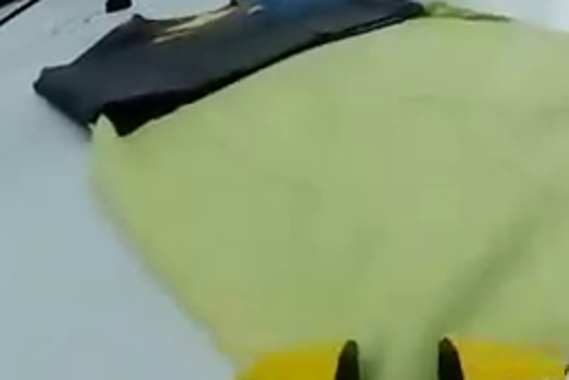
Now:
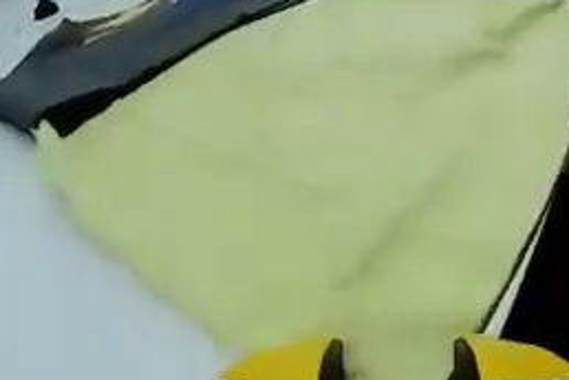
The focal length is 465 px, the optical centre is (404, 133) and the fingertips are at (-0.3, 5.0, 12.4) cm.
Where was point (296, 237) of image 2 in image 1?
[357, 277]
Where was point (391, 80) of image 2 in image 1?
[472, 119]
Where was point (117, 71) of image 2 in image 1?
[186, 75]
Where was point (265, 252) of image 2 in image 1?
[321, 290]
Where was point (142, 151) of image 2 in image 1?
[201, 162]
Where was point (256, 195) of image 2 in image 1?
[320, 227]
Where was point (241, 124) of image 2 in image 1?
[311, 148]
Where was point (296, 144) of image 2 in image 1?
[368, 177]
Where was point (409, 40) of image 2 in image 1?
[491, 78]
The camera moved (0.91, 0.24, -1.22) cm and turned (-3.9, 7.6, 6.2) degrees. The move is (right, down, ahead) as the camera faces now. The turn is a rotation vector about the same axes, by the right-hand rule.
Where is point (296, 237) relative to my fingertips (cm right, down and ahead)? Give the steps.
In image 1: (357, 277)
Lens distortion: too large to triangulate
Estimated depth: about 15.9 cm
Right of the camera: about -3.8 cm
Down from the camera: about 3.7 cm
From the fingertips = (right, down, depth) - fingertips = (-3.8, 3.7, 15.9) - (-0.3, 5.0, 12.4) = (-3.5, -1.3, 3.5) cm
Between the fingers? no
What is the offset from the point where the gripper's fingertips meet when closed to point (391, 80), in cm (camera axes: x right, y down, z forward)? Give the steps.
In image 1: (472, 119)
Lens distortion: small
Corrected for the turn = (472, 119) rotated by (3.9, -7.6, -6.2) degrees = (407, 84)
Parallax in x = 407 - 391 = 16 px
Pixels from centre = 407 - 404 = 3 px
Depth = (focal length * move right - pixels from centre * move ahead) / parallax = (465 * 0.91 - 3 * (-1.22)) / 16 = (423.15 - (-3.66)) / 16 = 426.81 / 16 = 26.7 cm
Right of the camera = (x - centre x) * depth / focal length = (391 - 404) * 26.7 / 465 = -0.7 cm
Down from the camera = (y - centre y) * depth / focal length = (80 - 133) * 26.7 / 465 = -3.0 cm
From the fingertips = (right, down, depth) - fingertips = (-0.7, -3.0, 26.7) - (-0.3, 5.0, 12.4) = (-0.4, -8.0, 14.3) cm
Between the fingers? no
